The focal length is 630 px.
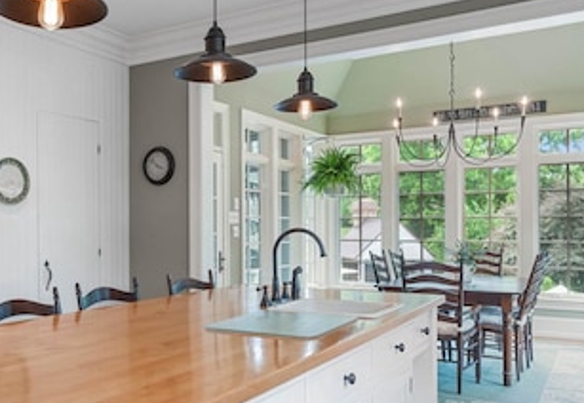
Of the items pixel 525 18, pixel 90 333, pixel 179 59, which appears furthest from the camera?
pixel 179 59

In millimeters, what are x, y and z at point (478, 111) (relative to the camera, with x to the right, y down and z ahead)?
(1956, -951, 7250)

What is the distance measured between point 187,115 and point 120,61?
0.74 m

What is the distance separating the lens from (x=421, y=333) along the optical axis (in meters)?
2.98

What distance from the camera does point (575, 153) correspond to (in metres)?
7.37

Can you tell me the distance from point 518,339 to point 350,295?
2837 mm

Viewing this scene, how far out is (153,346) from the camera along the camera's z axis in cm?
180

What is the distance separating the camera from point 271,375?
149 cm

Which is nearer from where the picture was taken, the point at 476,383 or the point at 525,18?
the point at 525,18

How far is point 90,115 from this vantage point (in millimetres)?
4638

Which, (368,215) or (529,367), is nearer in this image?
(529,367)

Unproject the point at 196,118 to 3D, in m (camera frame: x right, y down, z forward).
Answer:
(-0.72, -0.61, 4.72)

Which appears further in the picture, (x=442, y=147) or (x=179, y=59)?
(x=442, y=147)

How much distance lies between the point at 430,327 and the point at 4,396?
2.31 metres

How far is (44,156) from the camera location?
4221mm

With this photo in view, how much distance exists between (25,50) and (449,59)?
4972 mm

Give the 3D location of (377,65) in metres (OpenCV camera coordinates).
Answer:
(0.98, -1.61, 7.93)

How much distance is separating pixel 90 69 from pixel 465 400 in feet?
11.9

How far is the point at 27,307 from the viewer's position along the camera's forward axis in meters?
2.55

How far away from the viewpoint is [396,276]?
7049mm

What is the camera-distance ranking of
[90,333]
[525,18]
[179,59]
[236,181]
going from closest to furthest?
[90,333]
[525,18]
[179,59]
[236,181]

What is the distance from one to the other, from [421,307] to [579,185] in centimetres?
518

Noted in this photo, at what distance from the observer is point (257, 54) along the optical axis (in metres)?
4.53
